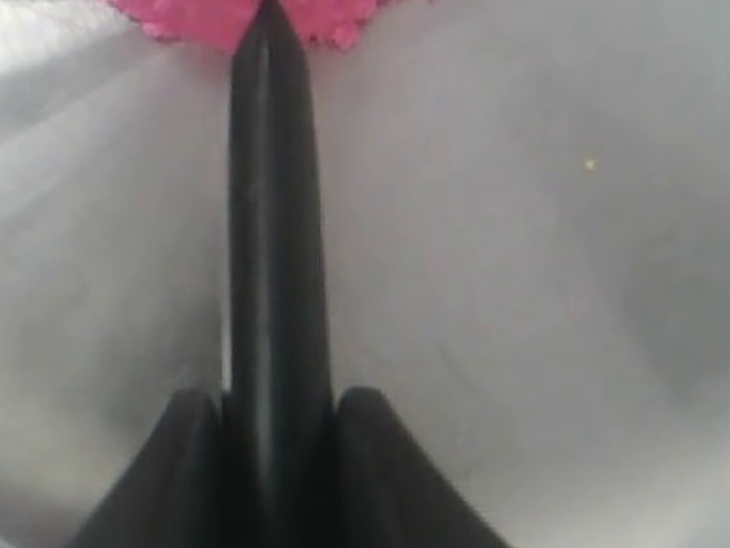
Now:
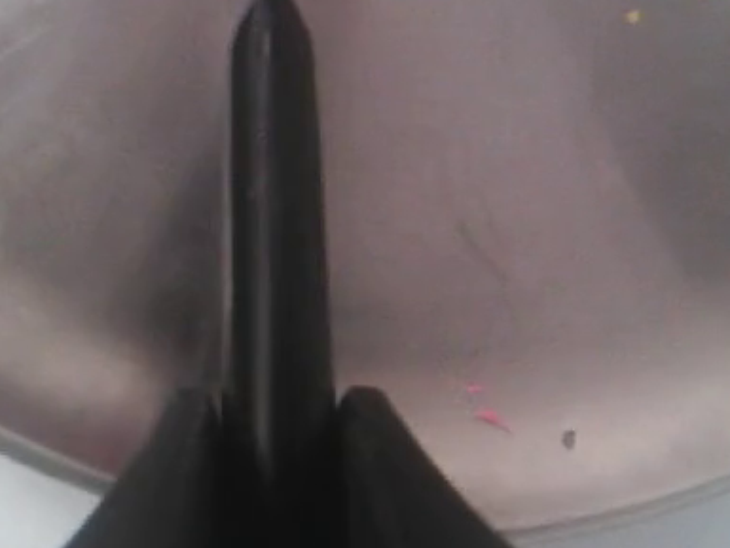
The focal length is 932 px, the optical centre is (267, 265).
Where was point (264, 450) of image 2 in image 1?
on the gripper
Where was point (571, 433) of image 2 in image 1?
out of view
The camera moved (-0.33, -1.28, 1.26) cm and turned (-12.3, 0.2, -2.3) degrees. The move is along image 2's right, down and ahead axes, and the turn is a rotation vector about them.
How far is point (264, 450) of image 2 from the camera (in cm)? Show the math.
In image 1: it moves with the camera, so can't triangulate
Estimated depth ≈ 10.5 cm
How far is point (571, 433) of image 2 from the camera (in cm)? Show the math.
In image 1: out of view, so can't triangulate
Estimated depth ≈ 15.5 cm
